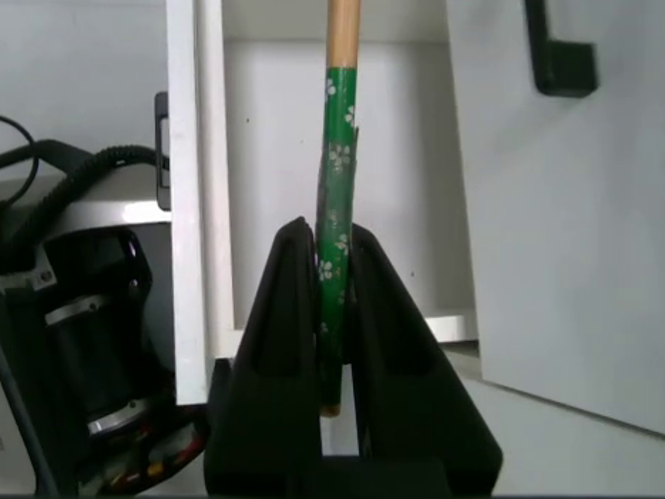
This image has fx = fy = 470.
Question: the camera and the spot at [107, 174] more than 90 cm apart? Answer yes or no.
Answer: No

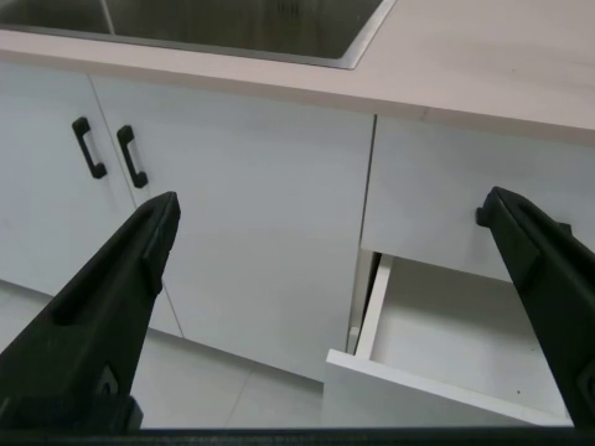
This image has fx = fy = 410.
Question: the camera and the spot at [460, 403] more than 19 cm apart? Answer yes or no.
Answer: Yes

